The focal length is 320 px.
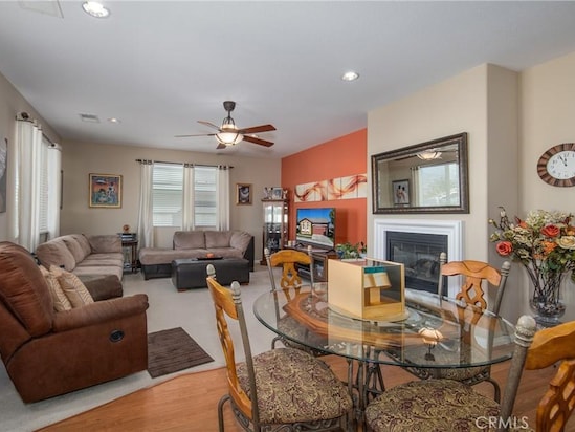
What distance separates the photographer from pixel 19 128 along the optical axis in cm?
350

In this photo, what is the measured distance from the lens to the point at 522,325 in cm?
89

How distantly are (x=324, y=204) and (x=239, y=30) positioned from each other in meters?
4.12

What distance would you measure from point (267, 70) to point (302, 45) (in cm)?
56

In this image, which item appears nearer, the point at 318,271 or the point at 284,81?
the point at 284,81

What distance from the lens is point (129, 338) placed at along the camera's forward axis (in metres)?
2.23

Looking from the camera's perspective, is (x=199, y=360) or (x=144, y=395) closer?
(x=144, y=395)

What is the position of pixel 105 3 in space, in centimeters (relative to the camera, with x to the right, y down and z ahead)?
(-123, -143, 212)

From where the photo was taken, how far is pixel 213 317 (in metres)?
3.76

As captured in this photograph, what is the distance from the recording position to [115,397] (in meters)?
2.08

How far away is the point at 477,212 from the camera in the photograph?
3064 millimetres

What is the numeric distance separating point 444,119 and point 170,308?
12.8 feet

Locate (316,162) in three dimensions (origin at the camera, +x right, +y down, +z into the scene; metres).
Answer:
(0.59, -1.10, 6.47)

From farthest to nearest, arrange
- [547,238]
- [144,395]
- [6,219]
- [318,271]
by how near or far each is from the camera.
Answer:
[318,271] → [6,219] → [547,238] → [144,395]

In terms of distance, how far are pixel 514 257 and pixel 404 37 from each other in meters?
2.09

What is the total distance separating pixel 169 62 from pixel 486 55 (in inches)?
113

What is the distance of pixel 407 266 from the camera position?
3798 millimetres

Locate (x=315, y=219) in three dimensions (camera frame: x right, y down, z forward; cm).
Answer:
(53, 7, 599)

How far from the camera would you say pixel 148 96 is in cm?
380

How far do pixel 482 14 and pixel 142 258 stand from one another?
5.72 m

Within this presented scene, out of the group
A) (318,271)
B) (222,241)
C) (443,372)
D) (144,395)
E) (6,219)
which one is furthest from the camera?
(222,241)

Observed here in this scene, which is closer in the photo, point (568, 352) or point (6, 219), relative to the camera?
point (568, 352)

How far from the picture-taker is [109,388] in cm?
218
